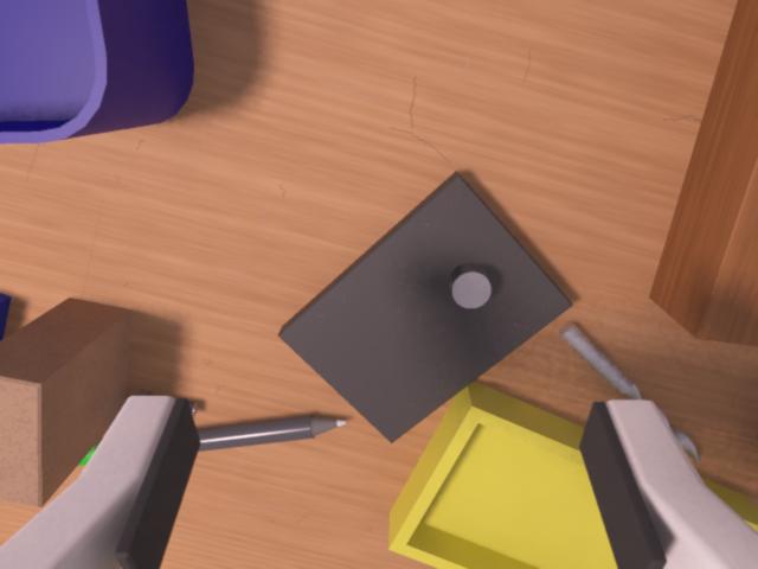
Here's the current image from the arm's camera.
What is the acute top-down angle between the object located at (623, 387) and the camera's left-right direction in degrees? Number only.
43
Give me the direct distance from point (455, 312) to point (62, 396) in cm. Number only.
13.5
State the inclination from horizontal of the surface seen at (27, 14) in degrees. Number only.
0
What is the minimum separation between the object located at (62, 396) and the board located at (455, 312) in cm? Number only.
6.0
